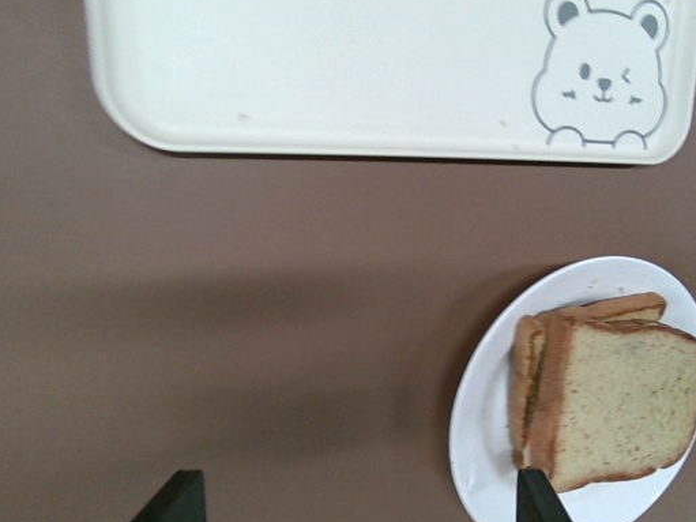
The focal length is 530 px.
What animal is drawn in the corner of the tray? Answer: Bear
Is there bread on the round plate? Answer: Yes, there are slices of bread on the round plate.
In this picture, the plate seen at (485,425) is left of the gripper or right? Answer: It's right for the plate seen at (485,425).
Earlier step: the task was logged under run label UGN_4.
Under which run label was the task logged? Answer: Run label UGN_4
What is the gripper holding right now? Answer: The gripper isn't holding anything; its jaws are open.
please estimate depth for the plate seen at (485,425) Answer: Its depth is about 367 millimeters.
